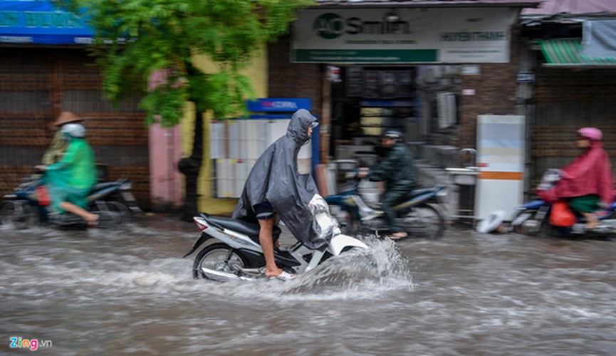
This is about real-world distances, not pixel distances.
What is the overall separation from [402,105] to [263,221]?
8.44m

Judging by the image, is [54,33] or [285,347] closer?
[285,347]

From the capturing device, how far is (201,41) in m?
7.62

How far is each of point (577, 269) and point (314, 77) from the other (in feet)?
16.3

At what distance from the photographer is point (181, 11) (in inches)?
286

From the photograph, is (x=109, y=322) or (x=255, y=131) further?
(x=255, y=131)

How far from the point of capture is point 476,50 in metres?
9.41

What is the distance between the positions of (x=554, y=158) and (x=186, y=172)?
570cm

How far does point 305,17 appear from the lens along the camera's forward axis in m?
9.66

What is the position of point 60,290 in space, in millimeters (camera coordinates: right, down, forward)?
(-2447, 1111, 6062)

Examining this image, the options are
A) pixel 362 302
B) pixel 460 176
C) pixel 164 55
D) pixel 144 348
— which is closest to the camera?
pixel 144 348

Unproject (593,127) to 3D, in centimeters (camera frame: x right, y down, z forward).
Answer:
(444, -78, 951)

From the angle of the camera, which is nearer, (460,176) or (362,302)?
(362,302)

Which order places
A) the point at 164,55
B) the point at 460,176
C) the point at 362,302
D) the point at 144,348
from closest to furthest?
the point at 144,348 < the point at 362,302 < the point at 164,55 < the point at 460,176

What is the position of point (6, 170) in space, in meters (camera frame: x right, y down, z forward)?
(-5.25, -0.13, 10.67)

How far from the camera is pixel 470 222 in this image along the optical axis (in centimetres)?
950

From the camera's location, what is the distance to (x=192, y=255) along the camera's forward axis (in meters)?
7.55

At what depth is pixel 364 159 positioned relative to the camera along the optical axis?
11.5 metres

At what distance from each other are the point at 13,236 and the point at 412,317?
19.5ft

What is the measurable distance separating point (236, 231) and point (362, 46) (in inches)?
190

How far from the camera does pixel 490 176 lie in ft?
30.4

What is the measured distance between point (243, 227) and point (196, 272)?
0.74 m

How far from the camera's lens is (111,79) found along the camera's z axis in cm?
773
